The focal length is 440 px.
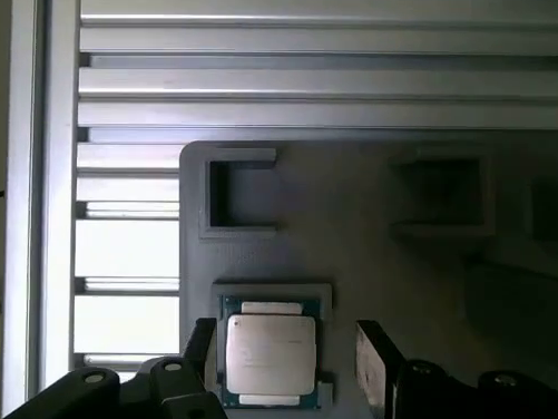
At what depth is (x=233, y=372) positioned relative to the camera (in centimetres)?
20.8

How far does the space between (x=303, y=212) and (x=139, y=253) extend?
8.8 centimetres

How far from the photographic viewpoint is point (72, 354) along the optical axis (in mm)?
225

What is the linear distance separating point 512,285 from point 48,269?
22.0 centimetres

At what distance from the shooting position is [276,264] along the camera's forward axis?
223 millimetres

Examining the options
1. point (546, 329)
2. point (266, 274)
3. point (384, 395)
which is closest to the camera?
point (384, 395)

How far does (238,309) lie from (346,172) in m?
0.087

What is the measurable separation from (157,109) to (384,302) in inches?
6.05

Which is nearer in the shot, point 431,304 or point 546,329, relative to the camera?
point 546,329

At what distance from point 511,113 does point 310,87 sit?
10.8 centimetres

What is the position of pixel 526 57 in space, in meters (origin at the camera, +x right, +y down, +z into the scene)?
(0.132, -0.081, 0.239)

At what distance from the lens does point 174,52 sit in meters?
0.228

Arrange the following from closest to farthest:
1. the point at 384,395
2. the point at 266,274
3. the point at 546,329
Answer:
the point at 384,395 < the point at 546,329 < the point at 266,274

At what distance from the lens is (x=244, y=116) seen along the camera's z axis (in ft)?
0.754

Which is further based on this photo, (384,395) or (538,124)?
(538,124)

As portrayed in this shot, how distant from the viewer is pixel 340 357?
0.226m

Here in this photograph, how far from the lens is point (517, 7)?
23.8 centimetres

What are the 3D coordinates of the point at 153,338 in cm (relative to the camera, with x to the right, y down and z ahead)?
(-6.5, 6.7, 22.6)

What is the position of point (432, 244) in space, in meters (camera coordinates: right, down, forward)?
(0.078, 0.018, 0.228)

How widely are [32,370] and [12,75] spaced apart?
15.6 cm

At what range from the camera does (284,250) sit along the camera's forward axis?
223 mm

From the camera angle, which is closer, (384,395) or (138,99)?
(384,395)

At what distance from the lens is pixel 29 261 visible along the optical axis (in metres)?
0.221
